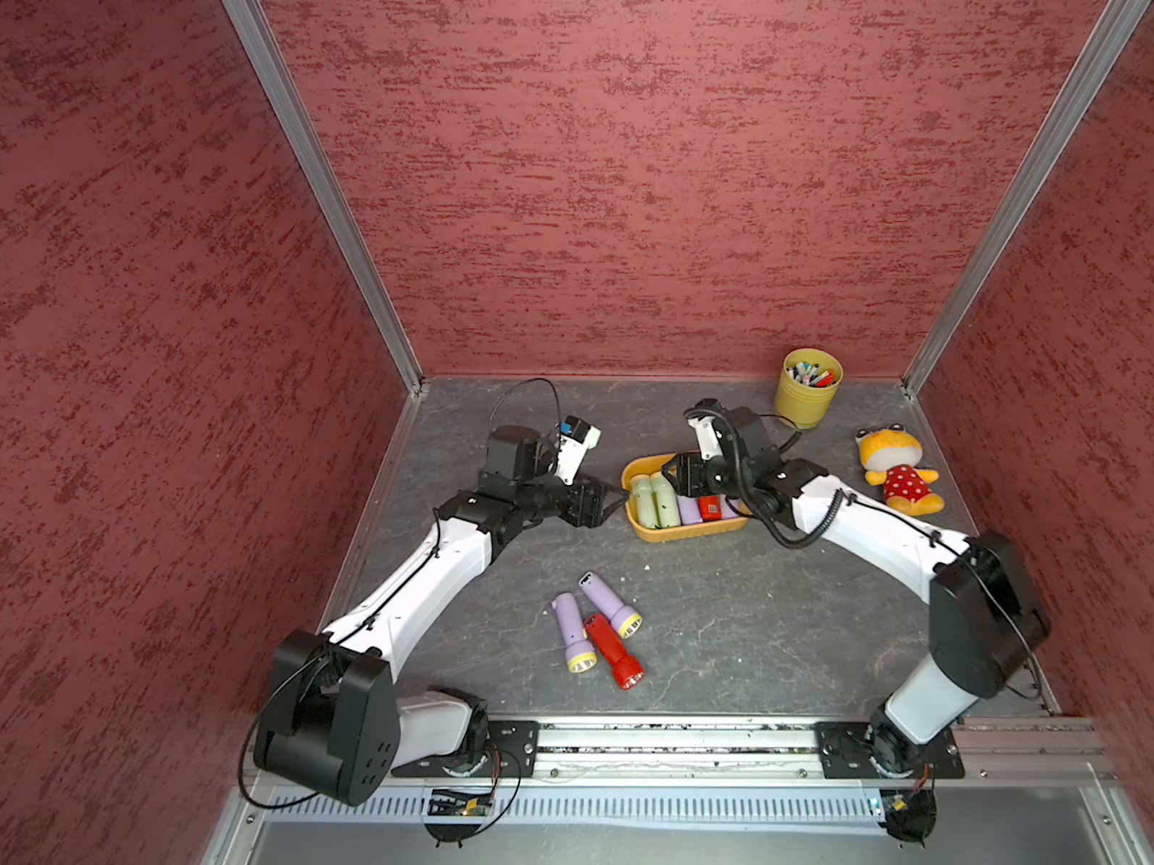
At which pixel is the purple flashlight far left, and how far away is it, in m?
(580, 654), 0.807 m
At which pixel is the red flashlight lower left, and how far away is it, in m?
(628, 670), 0.801 m
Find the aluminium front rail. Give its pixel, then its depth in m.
(579, 753), 0.767 m
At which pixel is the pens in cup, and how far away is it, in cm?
(811, 375), 110.2 cm
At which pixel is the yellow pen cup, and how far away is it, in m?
(807, 389), 1.036 m
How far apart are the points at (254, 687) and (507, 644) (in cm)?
35.8
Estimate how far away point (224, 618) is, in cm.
70.1
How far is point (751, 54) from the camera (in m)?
0.755
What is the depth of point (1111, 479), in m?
0.751
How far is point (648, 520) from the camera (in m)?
0.958
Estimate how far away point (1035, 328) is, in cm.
89.5
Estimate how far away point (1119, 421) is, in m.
0.737
